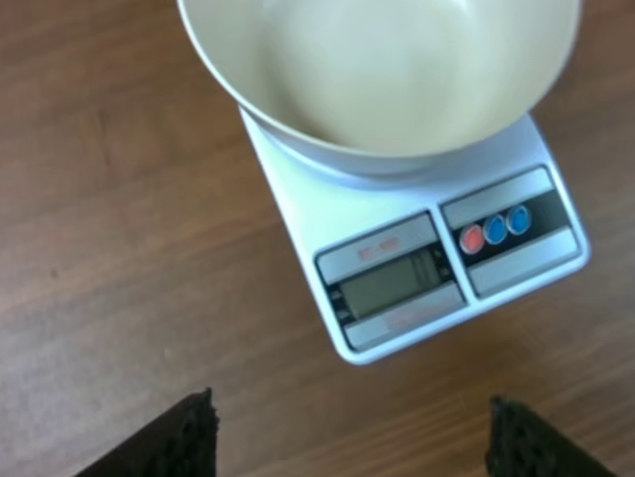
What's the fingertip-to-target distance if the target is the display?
171 mm
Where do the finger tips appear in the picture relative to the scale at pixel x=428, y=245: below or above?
below
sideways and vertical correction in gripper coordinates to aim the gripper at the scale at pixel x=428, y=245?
35 mm to the right, 45 mm down
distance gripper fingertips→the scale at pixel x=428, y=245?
178 mm
